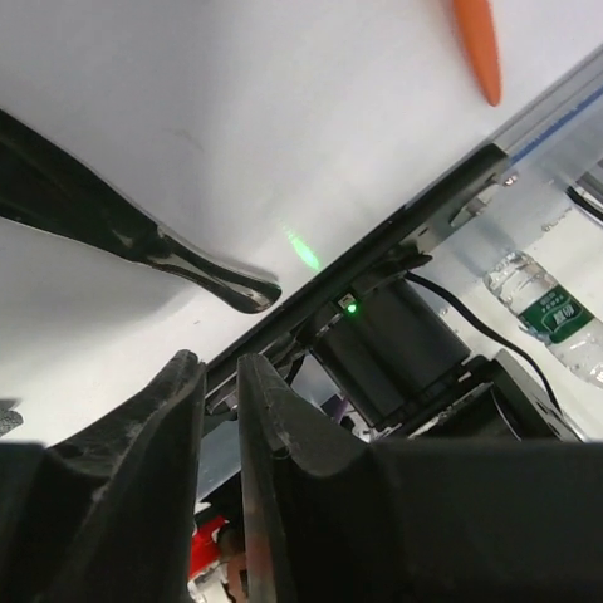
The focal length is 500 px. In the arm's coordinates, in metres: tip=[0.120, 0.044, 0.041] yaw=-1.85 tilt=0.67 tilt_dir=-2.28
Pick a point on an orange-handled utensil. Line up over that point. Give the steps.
Orange-handled utensil: pixel (471, 25)
Where the gripper would land: (178, 301)
Gap right in the picture: about 0.087 m
Gap up in the picture: about 0.064 m
Picture right, in the arm's axes = (cos(yaw), sin(yaw)) = (cos(-1.85), sin(-1.85)) = (-0.276, -0.961)
Picture up, in the arm's axes = (-sin(yaw), cos(yaw)) = (0.961, -0.276)
Move = gap right * picture right + gap up * picture up = 0.087 * (-0.276, -0.961) + 0.064 * (0.961, -0.276) = (0.037, -0.101) m
Goal = tip + move = (0.120, 0.044) + (0.037, -0.101) = (0.157, -0.057) m
Length of the move = sqrt(0.037^2 + (-0.101)^2) = 0.108 m
Lined up to begin with (within 0.02 m)? 0.108 >= 0.02, so no
